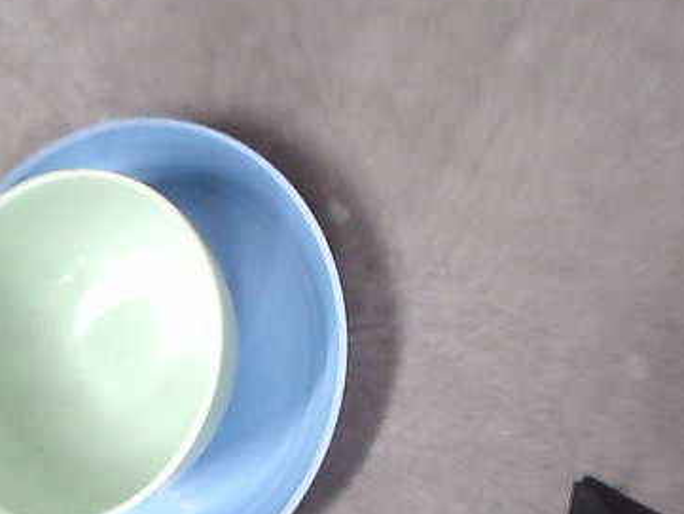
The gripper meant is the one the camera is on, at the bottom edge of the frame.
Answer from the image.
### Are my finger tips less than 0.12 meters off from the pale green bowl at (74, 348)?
no

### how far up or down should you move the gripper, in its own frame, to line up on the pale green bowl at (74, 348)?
0.081 meters down

